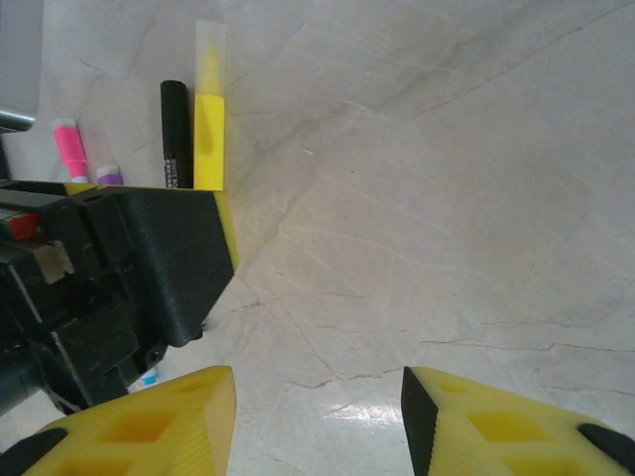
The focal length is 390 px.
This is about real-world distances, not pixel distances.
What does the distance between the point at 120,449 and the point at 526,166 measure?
0.15 m

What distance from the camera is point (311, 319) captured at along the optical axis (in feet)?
0.65

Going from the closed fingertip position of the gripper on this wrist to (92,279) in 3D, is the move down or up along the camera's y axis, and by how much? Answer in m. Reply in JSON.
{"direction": "up", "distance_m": 0.024}

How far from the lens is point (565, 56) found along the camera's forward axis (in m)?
0.13

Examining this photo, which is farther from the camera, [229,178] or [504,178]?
[229,178]

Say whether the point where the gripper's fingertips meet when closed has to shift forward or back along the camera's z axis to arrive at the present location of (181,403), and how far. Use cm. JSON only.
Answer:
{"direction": "back", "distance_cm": 2.2}

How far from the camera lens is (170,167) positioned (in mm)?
211

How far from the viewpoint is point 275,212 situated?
0.658ft

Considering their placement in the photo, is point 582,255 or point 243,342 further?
point 243,342

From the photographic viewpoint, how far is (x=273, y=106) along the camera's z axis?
193mm

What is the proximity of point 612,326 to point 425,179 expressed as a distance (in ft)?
0.28

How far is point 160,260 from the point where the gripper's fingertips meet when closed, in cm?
6.7

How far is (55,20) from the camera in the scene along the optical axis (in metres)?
0.27

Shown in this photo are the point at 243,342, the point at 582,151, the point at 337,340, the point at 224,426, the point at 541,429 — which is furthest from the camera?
the point at 243,342

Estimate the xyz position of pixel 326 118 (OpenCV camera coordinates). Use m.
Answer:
(0.006, -0.056, 0.180)

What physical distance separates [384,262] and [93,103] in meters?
0.22

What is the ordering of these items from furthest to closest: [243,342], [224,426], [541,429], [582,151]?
[243,342], [582,151], [224,426], [541,429]

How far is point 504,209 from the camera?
149mm

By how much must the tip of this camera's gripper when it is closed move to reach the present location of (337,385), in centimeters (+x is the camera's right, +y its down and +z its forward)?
(1.1, 3.8, 10.3)

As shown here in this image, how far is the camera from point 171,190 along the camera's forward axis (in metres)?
0.13

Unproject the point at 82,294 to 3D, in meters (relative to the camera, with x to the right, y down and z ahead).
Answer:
(-0.064, 0.015, 0.107)

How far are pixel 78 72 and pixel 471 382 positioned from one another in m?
0.30

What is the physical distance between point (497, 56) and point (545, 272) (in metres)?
0.08

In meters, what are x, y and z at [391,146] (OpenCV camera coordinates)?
(0.034, -0.040, 0.167)

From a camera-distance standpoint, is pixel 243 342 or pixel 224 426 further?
pixel 243 342

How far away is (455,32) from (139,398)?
16.0 cm

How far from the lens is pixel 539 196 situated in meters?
0.14
